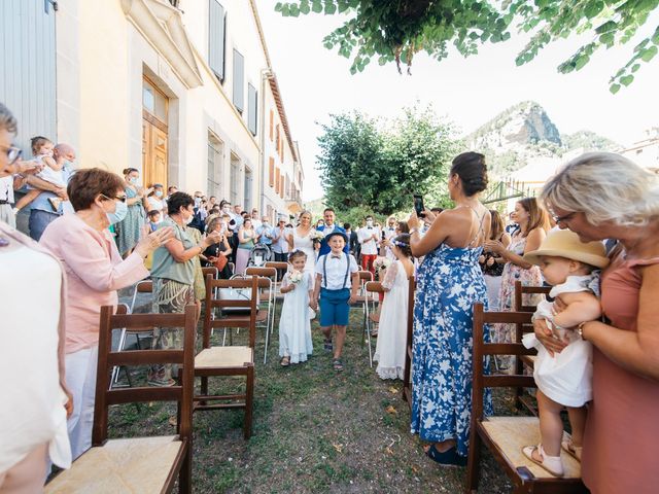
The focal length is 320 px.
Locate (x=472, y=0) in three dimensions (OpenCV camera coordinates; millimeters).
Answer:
(1068, -1847, 2410)

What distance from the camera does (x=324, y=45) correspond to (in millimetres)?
3047

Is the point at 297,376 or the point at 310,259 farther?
the point at 310,259

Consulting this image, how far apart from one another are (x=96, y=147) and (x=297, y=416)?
4717 mm

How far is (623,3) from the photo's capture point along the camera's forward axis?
244 cm

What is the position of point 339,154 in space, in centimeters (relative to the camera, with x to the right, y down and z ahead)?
(47, -442, 1542)

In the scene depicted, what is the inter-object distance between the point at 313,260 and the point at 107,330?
387cm

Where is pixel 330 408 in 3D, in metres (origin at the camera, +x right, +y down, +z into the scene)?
(0.01, 1.59, 3.18)

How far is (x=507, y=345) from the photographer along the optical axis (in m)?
2.07

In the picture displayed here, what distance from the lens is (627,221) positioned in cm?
117

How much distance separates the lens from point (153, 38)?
20.4ft

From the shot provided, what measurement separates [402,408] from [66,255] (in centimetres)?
303

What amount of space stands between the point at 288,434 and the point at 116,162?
16.6 feet

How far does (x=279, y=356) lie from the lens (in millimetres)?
4363

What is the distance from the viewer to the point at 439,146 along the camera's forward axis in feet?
47.5

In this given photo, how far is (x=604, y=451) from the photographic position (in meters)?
1.24

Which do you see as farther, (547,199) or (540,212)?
(540,212)

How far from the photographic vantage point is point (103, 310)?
1.82 metres

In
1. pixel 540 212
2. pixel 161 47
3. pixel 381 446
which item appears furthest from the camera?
pixel 161 47

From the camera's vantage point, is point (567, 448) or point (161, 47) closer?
point (567, 448)

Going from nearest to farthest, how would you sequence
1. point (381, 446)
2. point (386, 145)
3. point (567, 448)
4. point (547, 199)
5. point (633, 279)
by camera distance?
point (633, 279)
point (547, 199)
point (567, 448)
point (381, 446)
point (386, 145)

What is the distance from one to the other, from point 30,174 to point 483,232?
4.48m

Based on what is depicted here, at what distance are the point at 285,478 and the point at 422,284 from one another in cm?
171
